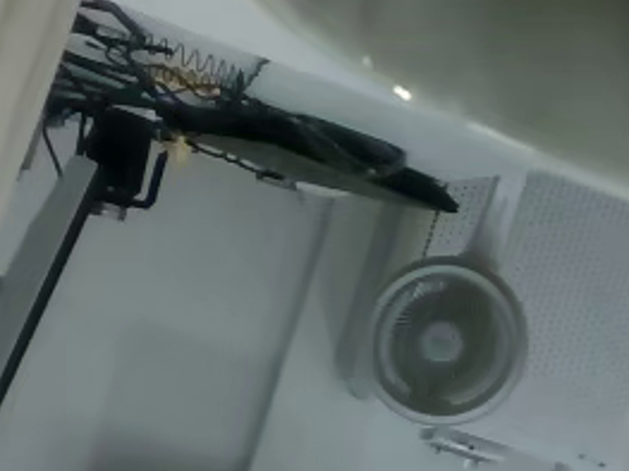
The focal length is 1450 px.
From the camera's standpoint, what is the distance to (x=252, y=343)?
2870 mm

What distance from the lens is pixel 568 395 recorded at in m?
2.81

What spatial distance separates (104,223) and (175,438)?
445mm

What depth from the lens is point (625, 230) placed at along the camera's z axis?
9.263 feet

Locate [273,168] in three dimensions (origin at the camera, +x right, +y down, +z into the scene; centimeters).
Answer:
(-5.2, -8.6, 188.6)

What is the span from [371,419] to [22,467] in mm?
691

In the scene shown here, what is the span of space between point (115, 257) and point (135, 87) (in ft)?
4.05

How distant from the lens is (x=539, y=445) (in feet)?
9.20

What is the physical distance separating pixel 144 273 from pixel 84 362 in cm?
20.9

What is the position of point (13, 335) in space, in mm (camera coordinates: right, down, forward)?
(-331, 111, 1610)

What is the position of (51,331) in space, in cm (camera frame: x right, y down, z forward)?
(-51.2, 18.7, 284.5)

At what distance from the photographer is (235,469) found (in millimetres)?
2867

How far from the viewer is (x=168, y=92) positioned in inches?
63.90

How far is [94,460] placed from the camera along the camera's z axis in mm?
2851

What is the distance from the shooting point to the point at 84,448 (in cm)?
285.0

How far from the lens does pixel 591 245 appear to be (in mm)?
2818
